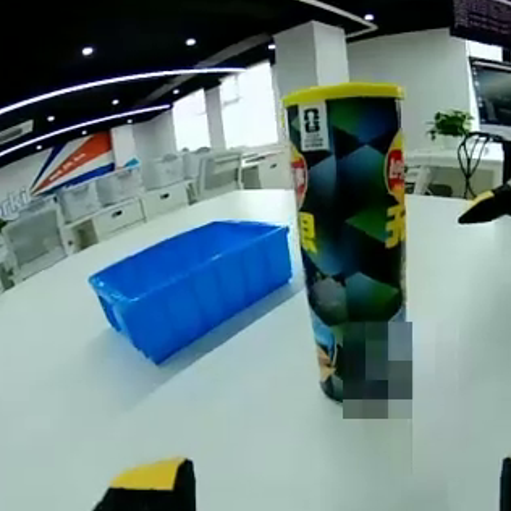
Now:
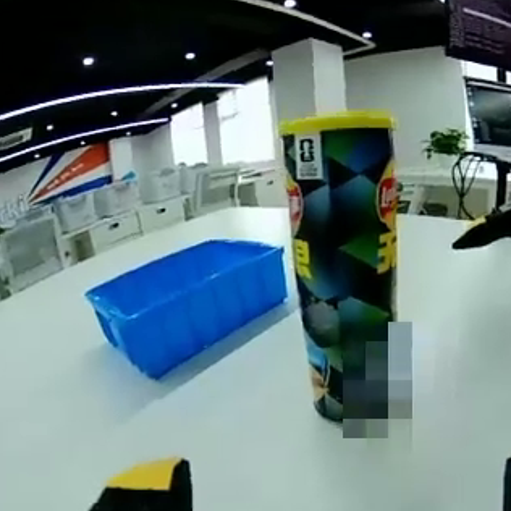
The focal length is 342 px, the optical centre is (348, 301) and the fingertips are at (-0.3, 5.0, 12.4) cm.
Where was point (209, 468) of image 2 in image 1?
[215, 453]
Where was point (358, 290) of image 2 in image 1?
[366, 265]
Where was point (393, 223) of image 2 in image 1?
[402, 197]
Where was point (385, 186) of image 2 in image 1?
[393, 158]
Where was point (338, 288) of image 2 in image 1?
[345, 263]
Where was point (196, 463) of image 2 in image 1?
[200, 458]
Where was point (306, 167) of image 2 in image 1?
[311, 137]
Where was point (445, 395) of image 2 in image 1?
[449, 376]
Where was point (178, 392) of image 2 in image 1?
[182, 375]
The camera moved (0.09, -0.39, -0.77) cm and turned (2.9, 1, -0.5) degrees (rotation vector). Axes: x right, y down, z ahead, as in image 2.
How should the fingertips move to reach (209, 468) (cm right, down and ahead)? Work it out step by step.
Same point in image 1: (215, 453)
Lens distortion: too large to triangulate
Depth by eye ≈ 20.8 cm
Right of the camera ≈ -9.9 cm
Down from the camera ≈ 11.9 cm
Offset = (right, down, depth) - fingertips = (-9.9, 11.9, 20.8) - (-0.3, 5.0, 12.4) = (-9.6, 6.9, 8.4) cm
Between the fingers? no
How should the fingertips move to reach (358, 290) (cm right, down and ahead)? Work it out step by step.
Same point in image 1: (366, 265)
Lens distortion: small
With the camera's turn undone = (366, 265) rotated by (-2.9, -1, 0.5) degrees = (360, 283)
Disparity in y = 283 - 290 = -7 px, too small to triangulate
Depth by eye ≈ 20.3 cm
Right of the camera = (x - centre x) * depth / focal length = (358 - 348) * 20.3 / 342 = 0.6 cm
Down from the camera = (y - centre y) * depth / focal length = (290 - 301) * 20.3 / 342 = -0.7 cm
Offset = (right, down, depth) - fingertips = (0.6, -0.7, 20.3) - (-0.3, 5.0, 12.4) = (0.9, -5.7, 7.9) cm
Between the fingers? no
